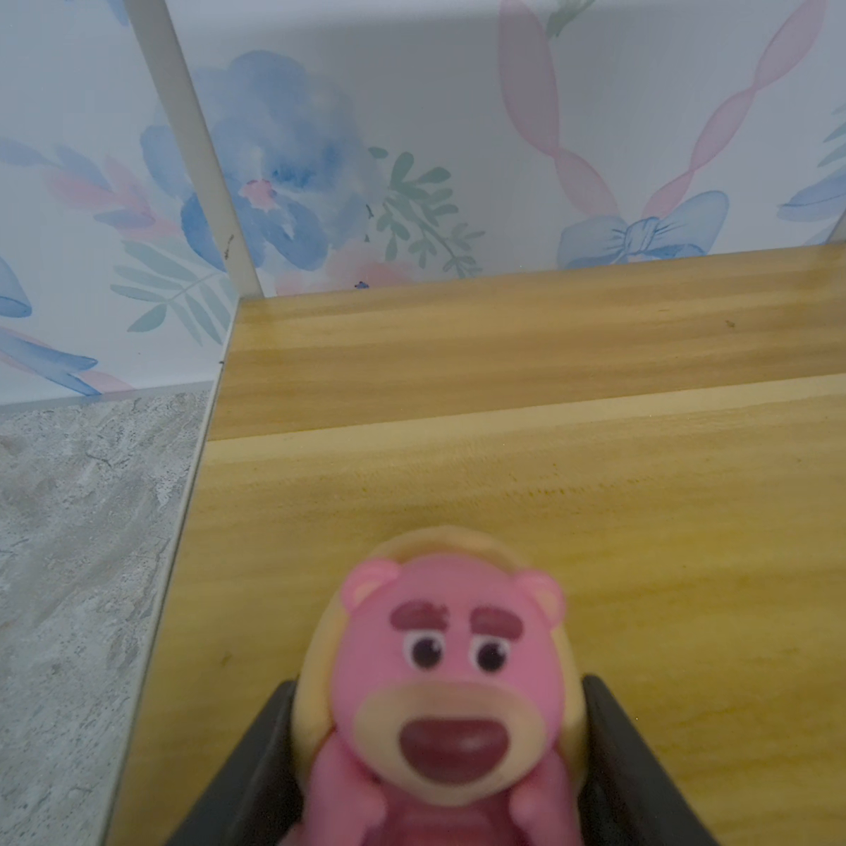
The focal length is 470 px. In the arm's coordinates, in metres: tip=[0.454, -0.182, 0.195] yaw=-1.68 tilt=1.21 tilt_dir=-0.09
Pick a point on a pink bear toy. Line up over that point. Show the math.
Pink bear toy: pixel (448, 753)
Going straight down, the gripper lands at: (437, 698)
Offset right in the image ≈ 0.003 m
Offset up in the image ≈ -0.014 m
Image right, in the arm's axes = (cos(yaw), sin(yaw)) = (cos(-1.68), sin(-1.68)) = (-0.109, -0.994)
Image up, in the arm's axes = (-sin(yaw), cos(yaw)) = (0.994, -0.109)
Move = offset right × image right + offset up × image up = 0.003 × (-0.109, -0.994) + (-0.014) × (0.994, -0.109) = (-0.014, -0.001) m
Goal = tip + move = (0.454, -0.182) + (-0.014, -0.001) = (0.440, -0.183) m
Length of the move = √((-0.014)² + (-0.001)²) = 0.014 m
Lined up to begin with (within 0.02 m)? 0.014 < 0.02, so yes
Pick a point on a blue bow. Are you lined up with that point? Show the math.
Blue bow: pixel (598, 242)
Going straight down, the gripper lands at: (437, 698)
Offset right in the image ≈ 0.133 m
Offset up in the image ≈ 0.354 m
Image right, in the arm's axes = (cos(yaw), sin(yaw)) = (cos(-1.68), sin(-1.68)) = (-0.109, -0.994)
Image up, in the arm's axes = (-sin(yaw), cos(yaw)) = (0.994, -0.109)
Move = offset right × image right + offset up × image up = 0.133 × (-0.109, -0.994) + 0.354 × (0.994, -0.109) = (0.337, -0.171) m
Goal = tip + move = (0.454, -0.182) + (0.337, -0.171) = (0.791, -0.353) m
Length of the move = √(0.337² + (-0.171)²) = 0.378 m
Lined up (within 0.02 m)? 0.378 ≥ 0.02, so no
